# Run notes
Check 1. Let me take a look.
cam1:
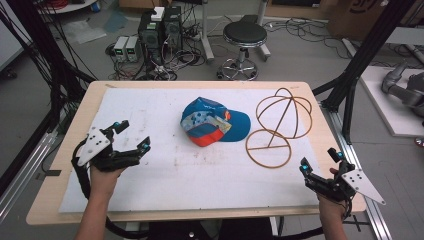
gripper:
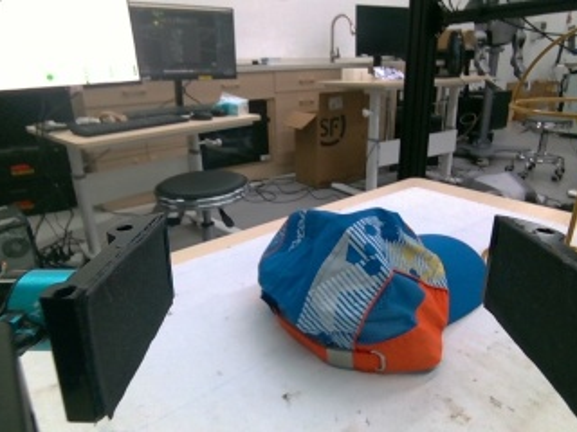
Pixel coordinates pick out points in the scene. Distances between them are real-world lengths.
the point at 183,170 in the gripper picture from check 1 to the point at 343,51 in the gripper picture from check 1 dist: 2.38 m
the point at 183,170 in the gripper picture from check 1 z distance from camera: 2.05 m
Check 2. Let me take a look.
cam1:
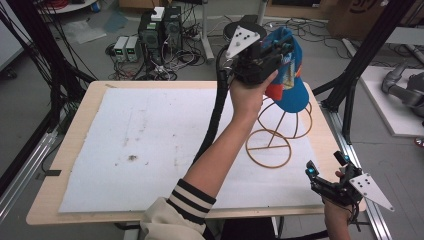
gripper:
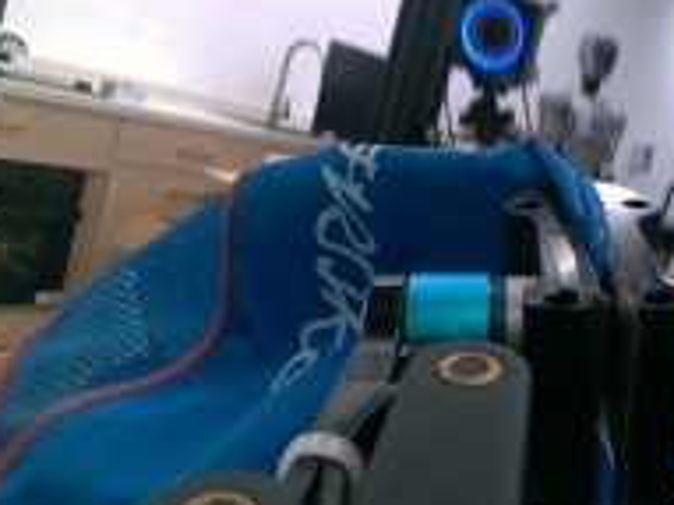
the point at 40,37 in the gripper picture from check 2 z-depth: 3.00 m
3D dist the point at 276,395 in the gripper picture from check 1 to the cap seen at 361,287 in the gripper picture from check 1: 0.10 m
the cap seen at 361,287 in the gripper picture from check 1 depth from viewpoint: 0.28 m
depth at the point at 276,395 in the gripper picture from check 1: 0.28 m
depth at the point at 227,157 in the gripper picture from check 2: 2.96 m
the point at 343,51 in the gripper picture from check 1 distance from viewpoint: 3.70 m
